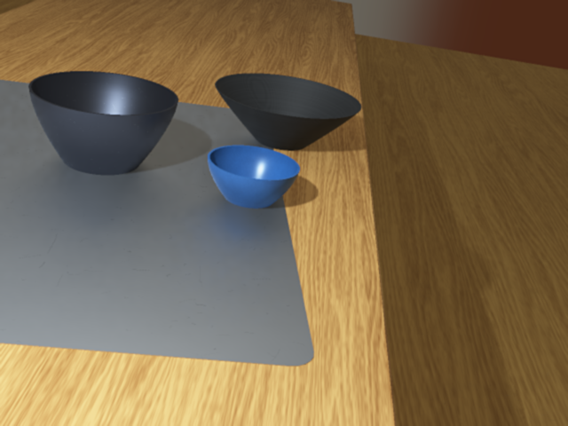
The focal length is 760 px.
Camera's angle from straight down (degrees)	66 deg
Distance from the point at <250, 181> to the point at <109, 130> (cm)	13 centimetres
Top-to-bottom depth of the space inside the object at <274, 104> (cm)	5 centimetres
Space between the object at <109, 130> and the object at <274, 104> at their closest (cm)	7 centimetres
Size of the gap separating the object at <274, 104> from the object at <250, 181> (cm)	6 centimetres
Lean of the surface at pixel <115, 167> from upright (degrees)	32 deg
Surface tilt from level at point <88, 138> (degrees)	67 deg
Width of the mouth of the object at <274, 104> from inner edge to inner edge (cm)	16 centimetres
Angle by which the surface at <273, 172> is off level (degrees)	60 deg
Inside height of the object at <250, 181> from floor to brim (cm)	3 centimetres
